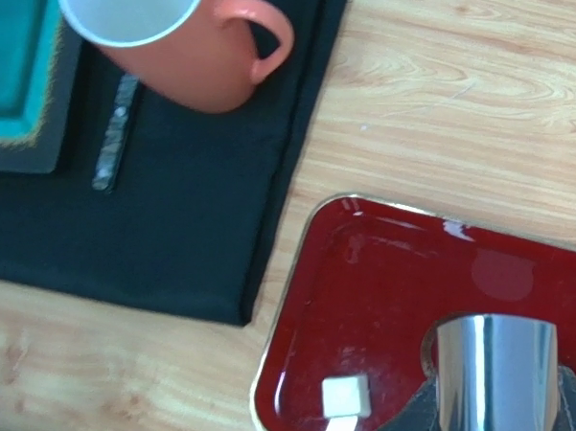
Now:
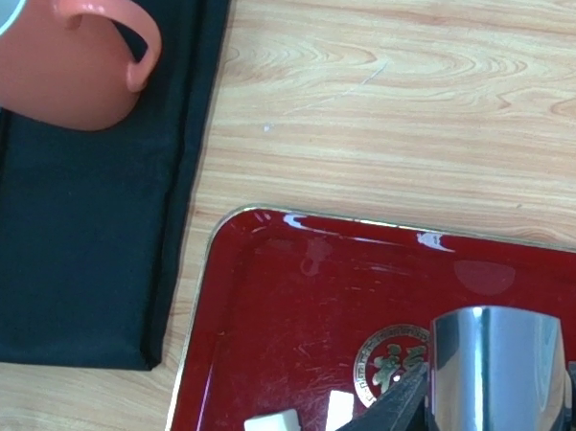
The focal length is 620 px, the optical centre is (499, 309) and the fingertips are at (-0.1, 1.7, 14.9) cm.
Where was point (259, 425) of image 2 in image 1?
[334, 386]
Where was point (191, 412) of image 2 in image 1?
[275, 368]
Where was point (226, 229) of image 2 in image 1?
[322, 212]
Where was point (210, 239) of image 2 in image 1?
[307, 220]
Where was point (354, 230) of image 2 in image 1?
[435, 225]
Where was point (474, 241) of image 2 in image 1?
[541, 246]
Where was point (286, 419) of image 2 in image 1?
[358, 383]
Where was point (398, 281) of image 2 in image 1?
[471, 274]
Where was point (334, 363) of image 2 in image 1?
[404, 339]
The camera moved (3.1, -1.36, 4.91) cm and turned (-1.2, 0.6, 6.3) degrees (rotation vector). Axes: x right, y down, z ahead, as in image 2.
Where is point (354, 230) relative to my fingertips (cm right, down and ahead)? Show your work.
Match in image 1: (435, 225)
Lens distortion: small
With the camera's turn undone = (435, 225) rotated by (1.2, -0.6, -6.3) degrees = (419, 220)
Parallax in x = 419 - 354 = 65 px
Pixels from centre = 419 - 499 = -80 px
Depth = (focal length * move right - pixels from centre * move ahead) / parallax = (620 * 3.1 - (-80) * 4.91) / 65 = (1922 - (-392.8)) / 65 = 2314.8 / 65 = 35.6 cm
Right of the camera = (x - centre x) * depth / focal length = (354 - 499) * 35.6 / 620 = -8.3 cm
Down from the camera = (y - centre y) * depth / focal length = (230 - 309) * 35.6 / 620 = -4.5 cm
From the fingertips = (right, down, depth) - fingertips = (-8.3, -4.5, 35.6) - (-0.1, 1.7, 14.9) = (-8.2, -6.2, 20.7) cm
Is that point where the fingertips would close? no
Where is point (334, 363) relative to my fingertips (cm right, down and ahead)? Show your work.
Match in image 1: (404, 339)
Lens distortion: small
With the camera's turn undone = (404, 339) rotated by (1.2, -0.6, -6.3) degrees = (401, 337)
Parallax in x = 401 - 334 = 67 px
Pixels from centre = 401 - 499 = -98 px
Depth = (focal length * move right - pixels from centre * move ahead) / parallax = (620 * 3.1 - (-98) * 4.91) / 67 = (1922 - (-481.18)) / 67 = 2403.18 / 67 = 35.9 cm
Right of the camera = (x - centre x) * depth / focal length = (334 - 499) * 35.9 / 620 = -9.6 cm
Down from the camera = (y - centre y) * depth / focal length = (363 - 309) * 35.9 / 620 = 3.1 cm
From the fingertips = (right, down, depth) - fingertips = (-9.6, 3.1, 35.9) - (-0.1, 1.7, 14.9) = (-9.5, 1.4, 21.0) cm
Is that point where the fingertips would close? no
